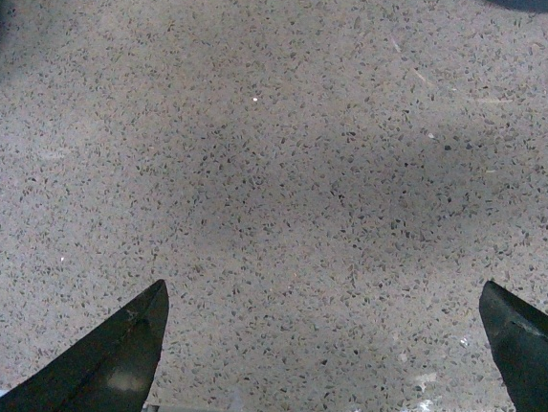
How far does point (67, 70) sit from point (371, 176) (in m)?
0.207

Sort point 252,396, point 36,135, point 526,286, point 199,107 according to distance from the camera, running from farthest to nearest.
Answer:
point 36,135 > point 199,107 > point 252,396 > point 526,286

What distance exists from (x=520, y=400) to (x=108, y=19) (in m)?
0.283

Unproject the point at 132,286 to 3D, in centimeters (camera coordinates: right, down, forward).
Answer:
(-8.3, 4.7, 22.6)

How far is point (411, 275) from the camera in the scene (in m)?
0.191

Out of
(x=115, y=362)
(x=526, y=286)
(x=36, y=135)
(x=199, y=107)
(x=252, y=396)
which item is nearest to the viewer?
(x=115, y=362)

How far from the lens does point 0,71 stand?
0.263m

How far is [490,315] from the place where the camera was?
0.094m

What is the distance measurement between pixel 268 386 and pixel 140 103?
0.181 m

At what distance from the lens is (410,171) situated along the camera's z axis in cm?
19.6

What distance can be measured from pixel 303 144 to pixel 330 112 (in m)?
0.023

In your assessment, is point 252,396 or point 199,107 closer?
point 252,396

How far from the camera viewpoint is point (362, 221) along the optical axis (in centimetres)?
19.9

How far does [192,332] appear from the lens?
0.214m

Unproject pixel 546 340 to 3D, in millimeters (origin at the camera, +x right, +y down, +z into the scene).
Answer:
(56, 27, 75)

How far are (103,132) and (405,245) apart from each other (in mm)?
192

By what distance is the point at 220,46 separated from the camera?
0.227m

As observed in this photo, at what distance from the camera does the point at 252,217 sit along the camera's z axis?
21.3 cm

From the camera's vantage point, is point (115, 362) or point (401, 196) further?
point (401, 196)

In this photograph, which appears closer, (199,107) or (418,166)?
(418,166)

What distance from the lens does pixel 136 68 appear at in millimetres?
239

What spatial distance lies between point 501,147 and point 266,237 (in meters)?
0.129

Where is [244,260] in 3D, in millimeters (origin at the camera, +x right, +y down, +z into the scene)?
(-16, 30, 212)
